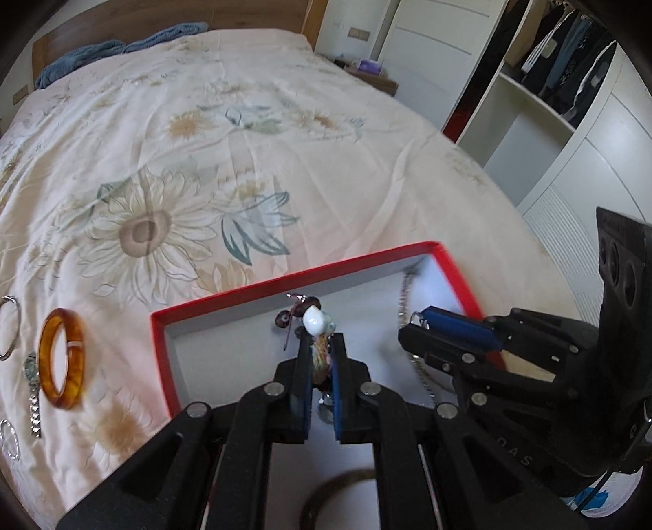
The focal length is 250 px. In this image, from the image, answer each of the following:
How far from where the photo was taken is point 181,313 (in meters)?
0.111

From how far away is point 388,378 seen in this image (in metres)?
0.158

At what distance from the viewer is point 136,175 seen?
0.195 m

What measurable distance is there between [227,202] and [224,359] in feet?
0.430

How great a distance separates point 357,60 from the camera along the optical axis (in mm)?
1240

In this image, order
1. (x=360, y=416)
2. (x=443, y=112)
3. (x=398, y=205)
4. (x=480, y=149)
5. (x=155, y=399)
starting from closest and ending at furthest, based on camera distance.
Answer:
(x=360, y=416), (x=155, y=399), (x=398, y=205), (x=443, y=112), (x=480, y=149)

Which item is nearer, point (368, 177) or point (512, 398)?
point (512, 398)

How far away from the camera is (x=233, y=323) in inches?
5.75

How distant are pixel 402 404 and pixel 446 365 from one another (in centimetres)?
5.9

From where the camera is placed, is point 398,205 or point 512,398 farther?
point 398,205

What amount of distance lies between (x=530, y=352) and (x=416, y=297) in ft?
0.351

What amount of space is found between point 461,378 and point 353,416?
6.0cm

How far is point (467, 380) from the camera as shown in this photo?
94 millimetres

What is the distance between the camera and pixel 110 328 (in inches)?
4.80

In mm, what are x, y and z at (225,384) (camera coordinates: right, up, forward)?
(-57, -65, 129)

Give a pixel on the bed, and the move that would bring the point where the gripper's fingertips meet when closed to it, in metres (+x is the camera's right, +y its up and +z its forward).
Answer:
(285,143), offset (-0.044, 0.191, 0.137)

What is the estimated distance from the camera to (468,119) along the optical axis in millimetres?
1016

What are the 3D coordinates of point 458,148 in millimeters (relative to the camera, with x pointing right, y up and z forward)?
(278, 258, 411)
